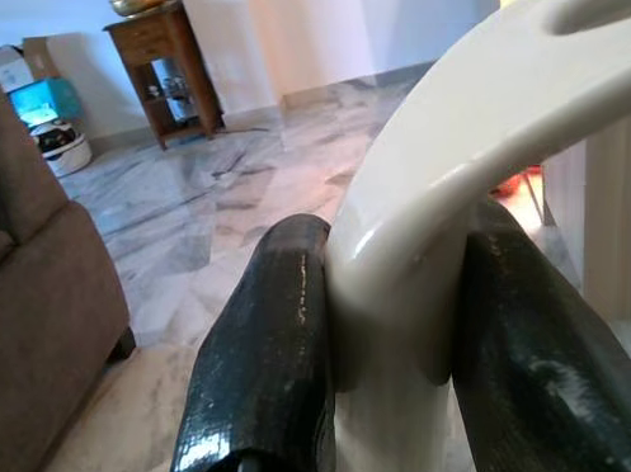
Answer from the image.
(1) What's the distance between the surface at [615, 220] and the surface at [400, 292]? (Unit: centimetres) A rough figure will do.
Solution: 100 centimetres.
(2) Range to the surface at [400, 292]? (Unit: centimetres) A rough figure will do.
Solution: 7 centimetres.
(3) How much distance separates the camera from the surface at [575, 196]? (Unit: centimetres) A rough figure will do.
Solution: 97 centimetres.
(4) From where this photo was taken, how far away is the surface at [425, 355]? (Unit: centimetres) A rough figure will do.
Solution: 7 centimetres.
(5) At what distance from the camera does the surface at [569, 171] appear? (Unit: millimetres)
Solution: 1015 millimetres.
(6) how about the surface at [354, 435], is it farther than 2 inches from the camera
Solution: Yes.
